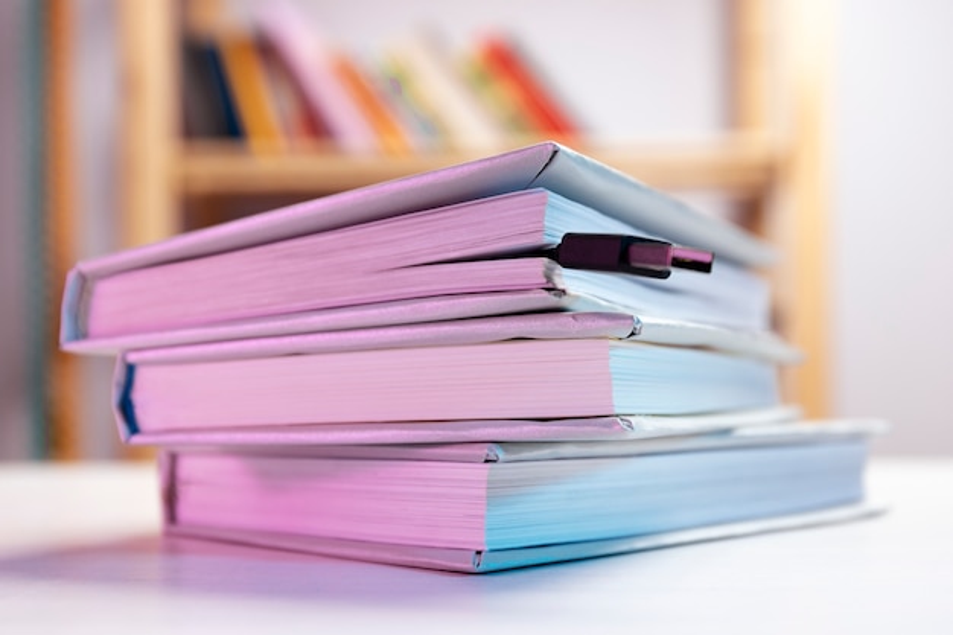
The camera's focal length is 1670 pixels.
- Find the depth of the top book at [408, 245]. No need to be exact. Answer in a sentence.
- The top book at [408, 245] sits about 46 cm away.
- What's the distance to the bottom book at [515, 495] from the camera position? No need to be exact. Answer in a sentence.
- Its depth is about 44 cm.
- What's the distance to the surface at [494, 387] from the camera position? No need to be exact. Answer in a sentence.
- The surface at [494, 387] sits about 45 cm away.
